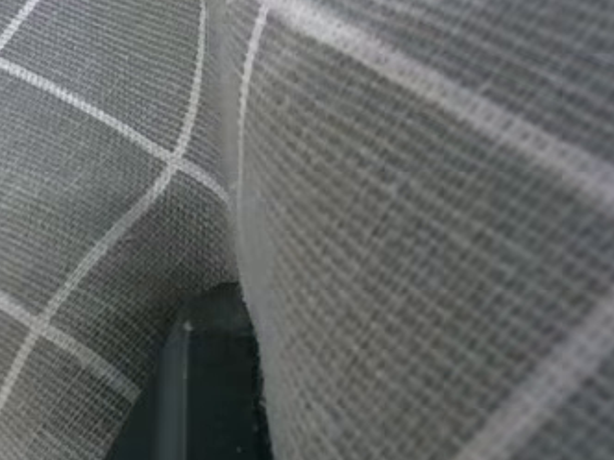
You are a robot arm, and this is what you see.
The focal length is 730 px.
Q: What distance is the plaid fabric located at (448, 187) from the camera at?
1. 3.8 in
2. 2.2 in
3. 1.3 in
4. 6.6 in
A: 2
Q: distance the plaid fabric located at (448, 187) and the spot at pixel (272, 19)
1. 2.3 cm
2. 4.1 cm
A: 1
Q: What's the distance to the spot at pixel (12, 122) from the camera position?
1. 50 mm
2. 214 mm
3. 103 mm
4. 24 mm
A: 3
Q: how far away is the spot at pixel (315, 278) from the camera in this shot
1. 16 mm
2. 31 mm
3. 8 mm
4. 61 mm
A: 4
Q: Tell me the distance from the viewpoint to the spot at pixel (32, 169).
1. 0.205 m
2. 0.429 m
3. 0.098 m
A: 3
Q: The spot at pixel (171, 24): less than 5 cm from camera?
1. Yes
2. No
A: 2
